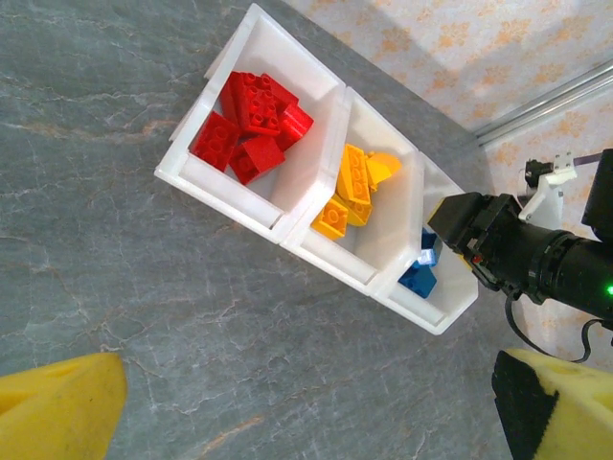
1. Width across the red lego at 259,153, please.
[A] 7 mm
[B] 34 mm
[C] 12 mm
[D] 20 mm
[B]
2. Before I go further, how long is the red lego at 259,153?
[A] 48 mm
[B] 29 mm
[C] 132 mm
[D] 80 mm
[A]
